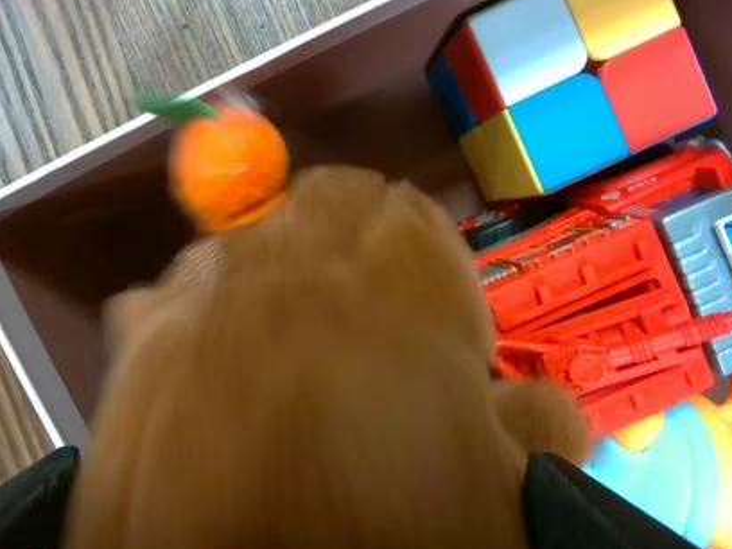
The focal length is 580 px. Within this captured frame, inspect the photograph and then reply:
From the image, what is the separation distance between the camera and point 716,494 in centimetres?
16.5

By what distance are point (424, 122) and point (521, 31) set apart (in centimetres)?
5.3

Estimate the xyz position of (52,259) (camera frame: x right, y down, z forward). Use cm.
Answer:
(-8.0, -0.4, 14.1)

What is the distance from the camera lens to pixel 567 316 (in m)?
0.138

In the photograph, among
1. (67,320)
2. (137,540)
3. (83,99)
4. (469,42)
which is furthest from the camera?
(83,99)

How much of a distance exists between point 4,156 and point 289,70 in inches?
5.01

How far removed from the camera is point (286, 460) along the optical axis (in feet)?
0.267

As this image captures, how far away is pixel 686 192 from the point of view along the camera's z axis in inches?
6.10

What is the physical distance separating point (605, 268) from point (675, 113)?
5.3 centimetres

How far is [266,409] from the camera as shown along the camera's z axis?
0.278ft

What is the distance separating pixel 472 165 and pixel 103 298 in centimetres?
12.6

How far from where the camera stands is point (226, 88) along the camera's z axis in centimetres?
11.1

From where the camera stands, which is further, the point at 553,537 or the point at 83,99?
the point at 83,99

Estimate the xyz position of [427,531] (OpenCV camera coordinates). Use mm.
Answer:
(8, 36, 82)

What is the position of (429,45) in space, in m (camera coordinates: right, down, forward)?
(0.019, -0.068, 0.175)

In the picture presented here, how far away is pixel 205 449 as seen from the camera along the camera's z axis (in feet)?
0.267

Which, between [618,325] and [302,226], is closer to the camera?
[302,226]

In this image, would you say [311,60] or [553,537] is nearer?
[553,537]

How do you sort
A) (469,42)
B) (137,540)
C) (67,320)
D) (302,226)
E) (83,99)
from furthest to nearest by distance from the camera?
(83,99) > (469,42) > (67,320) > (302,226) > (137,540)

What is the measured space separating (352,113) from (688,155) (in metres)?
0.099

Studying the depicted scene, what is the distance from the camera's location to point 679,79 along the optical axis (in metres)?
0.158

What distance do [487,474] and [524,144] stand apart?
9.6 centimetres

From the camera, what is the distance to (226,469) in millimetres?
80
